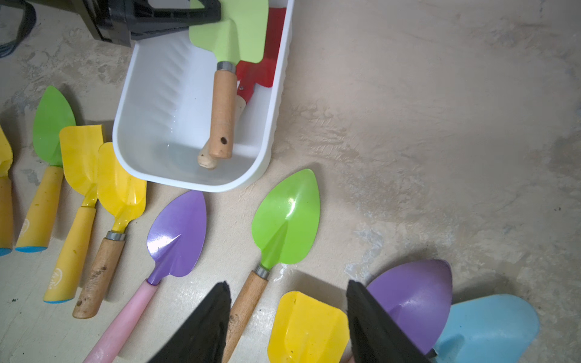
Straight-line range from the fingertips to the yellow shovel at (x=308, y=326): 0.153 m.
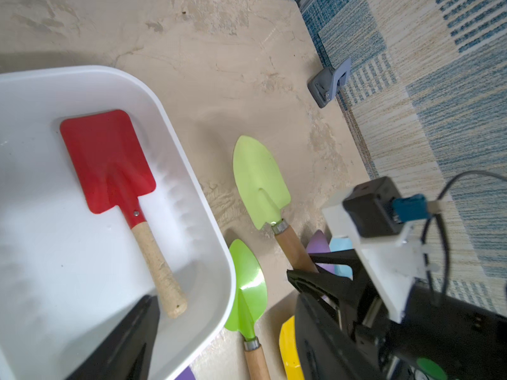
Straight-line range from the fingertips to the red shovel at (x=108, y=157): 0.189 m.
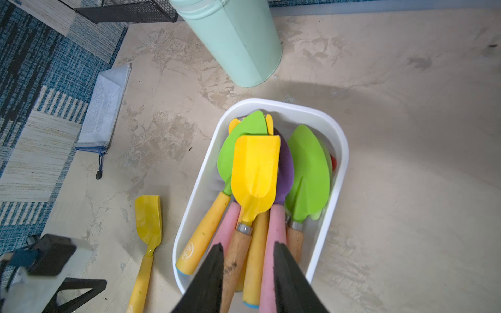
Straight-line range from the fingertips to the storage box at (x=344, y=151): 0.135 m.
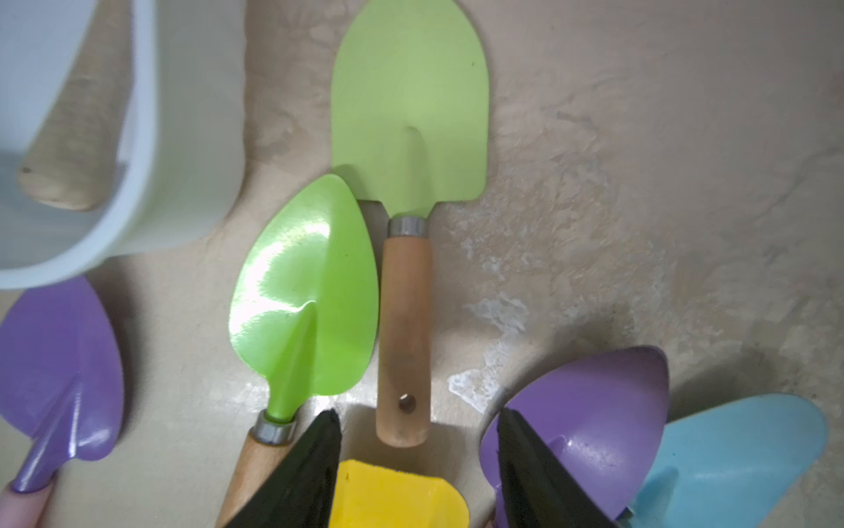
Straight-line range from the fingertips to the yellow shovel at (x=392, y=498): 0.075 m.
